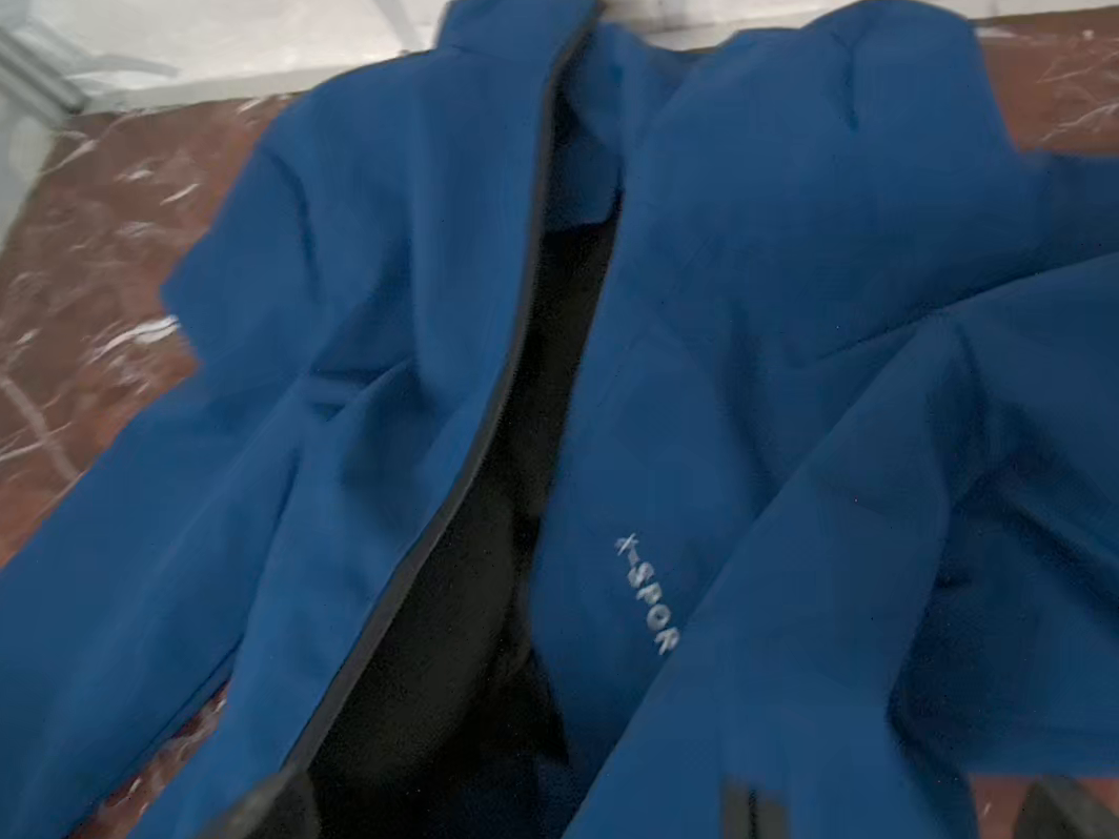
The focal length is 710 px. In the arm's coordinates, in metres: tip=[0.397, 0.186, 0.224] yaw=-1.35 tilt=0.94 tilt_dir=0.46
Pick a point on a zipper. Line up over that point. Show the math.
Zipper: at (398, 589)
Going straight down, the gripper lands at: (766, 778)
Error right in the image ≈ -0.130 m
Error up in the image ≈ 0.056 m
Image right, in the arm's axes = (cos(yaw), sin(yaw)) = (cos(-1.35), sin(-1.35)) = (0.219, -0.976)
Image up, in the arm's axes = (-sin(yaw), cos(yaw)) = (0.976, 0.219)
Move = error right × image right + error up × image up = -0.130 × (0.219, -0.976) + 0.056 × (0.976, 0.219) = (0.026, 0.139) m
New position = tip + move = (0.397, 0.186) + (0.026, 0.139) = (0.423, 0.325) m
Distance to move = √(0.026² + 0.139²) = 0.141 m
Lined up already (within 0.02 m)? 0.141 ≥ 0.02, so no
